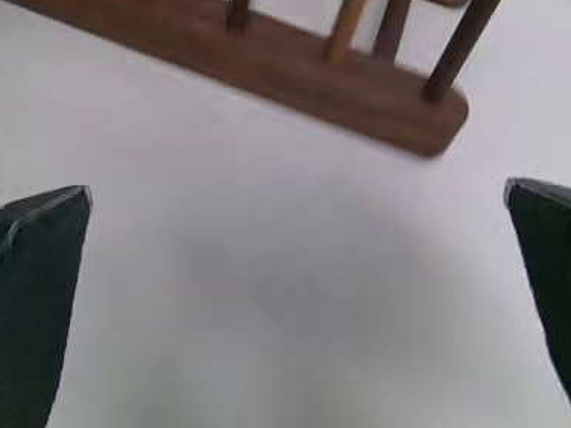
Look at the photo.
The camera sees point (210, 70) at a depth of 0.21 meters.
In this image, point (216, 190) is behind point (18, 207) by roughly 0.10 meters.
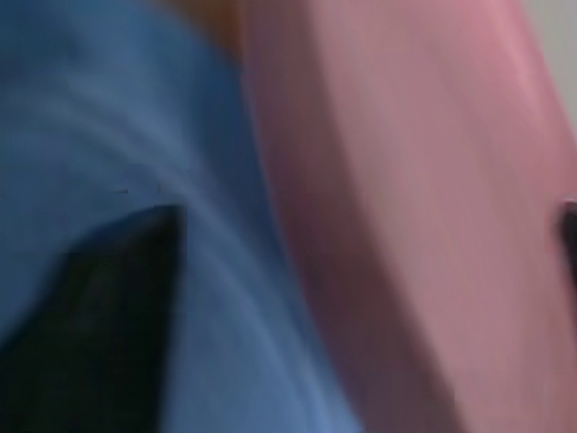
The camera sees point (225, 333) at a depth of 0.14 meters.
In this image, point (462, 23) is behind point (127, 127) by roughly 0.10 meters.
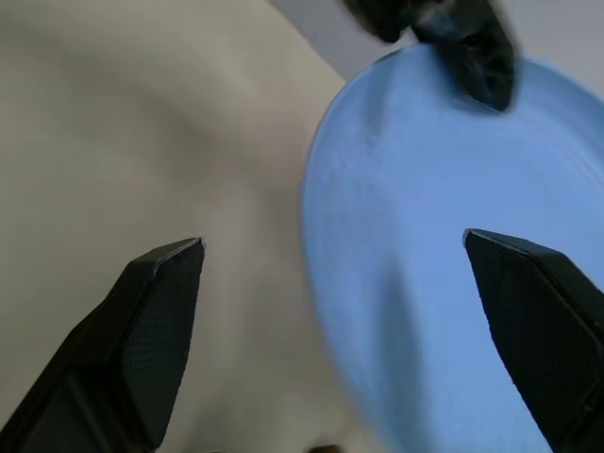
The camera sees point (563, 432) at a depth of 0.06 meters.
In this image, point (432, 104) is behind point (585, 285) by roughly 0.10 meters.
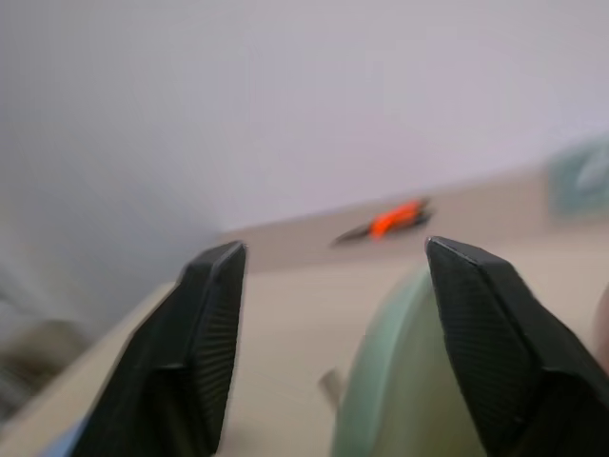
The camera sees point (164, 171) at a depth of 0.87 meters.
In this image, point (186, 173) is behind point (202, 320) by roughly 0.79 meters.
